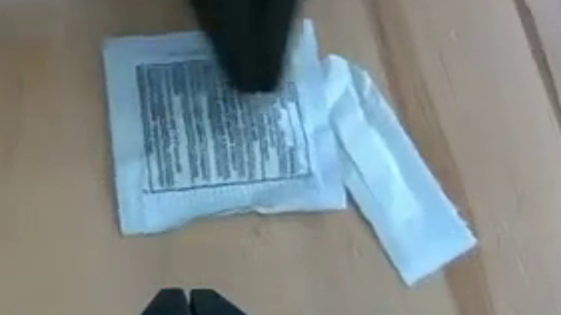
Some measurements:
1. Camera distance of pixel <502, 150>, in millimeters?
186
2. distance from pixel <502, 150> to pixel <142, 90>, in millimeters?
95
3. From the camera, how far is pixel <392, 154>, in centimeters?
17.8
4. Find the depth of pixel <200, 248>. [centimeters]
15.7
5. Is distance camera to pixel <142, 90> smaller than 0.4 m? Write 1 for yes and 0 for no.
1
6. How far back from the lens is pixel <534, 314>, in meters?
0.173
